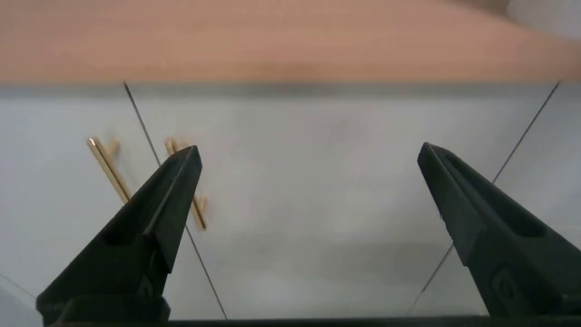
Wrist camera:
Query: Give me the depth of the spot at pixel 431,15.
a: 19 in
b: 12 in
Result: b
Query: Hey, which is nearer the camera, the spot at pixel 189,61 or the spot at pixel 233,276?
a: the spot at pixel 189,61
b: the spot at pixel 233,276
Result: a
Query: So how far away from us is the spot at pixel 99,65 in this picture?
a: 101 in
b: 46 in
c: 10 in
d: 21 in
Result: c
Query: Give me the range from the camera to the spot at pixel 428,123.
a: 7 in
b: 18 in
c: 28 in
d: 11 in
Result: d
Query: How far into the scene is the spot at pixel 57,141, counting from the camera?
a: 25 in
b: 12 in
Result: b
